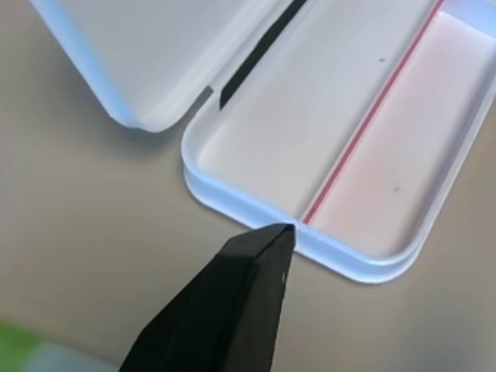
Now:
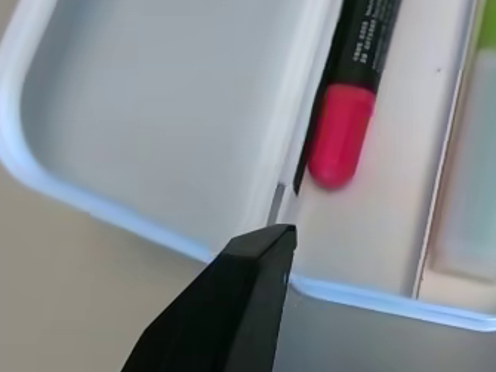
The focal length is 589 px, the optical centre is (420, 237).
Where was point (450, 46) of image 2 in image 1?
[398, 43]
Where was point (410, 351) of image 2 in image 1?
hidden
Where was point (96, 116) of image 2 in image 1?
out of view
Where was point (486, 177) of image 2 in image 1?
[397, 146]
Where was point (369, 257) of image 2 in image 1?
[270, 179]
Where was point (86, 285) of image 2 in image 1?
out of view
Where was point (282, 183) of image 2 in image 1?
[211, 87]
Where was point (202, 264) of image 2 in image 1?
[105, 139]
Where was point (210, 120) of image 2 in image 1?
out of view
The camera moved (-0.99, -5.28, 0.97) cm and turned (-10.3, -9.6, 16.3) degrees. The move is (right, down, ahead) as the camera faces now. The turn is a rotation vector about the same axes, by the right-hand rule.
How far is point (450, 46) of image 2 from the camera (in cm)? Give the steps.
Same point in image 1: (398, 43)
Lens distortion: small
With the camera's turn undone = (398, 43) rotated by (10.3, 9.6, -16.3) degrees = (424, -81)
Disparity in y = -81 − 46 = -127 px
Pixels from centre = -81 − 237 = -318 px
Depth = (focal length × move down − pixels from centre × move ahead) ÷ disparity = (589 × (-5.28) − (-318) × 0.97) ÷ (-127) = (-3109.92 − (-308.46)) ÷ (-127) = -2801.46 ÷ (-127) = 22.1 cm
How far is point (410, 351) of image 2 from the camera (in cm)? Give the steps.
Same point in image 1: hidden, so can't triangulate
Depth by eye ≈ 18.9 cm
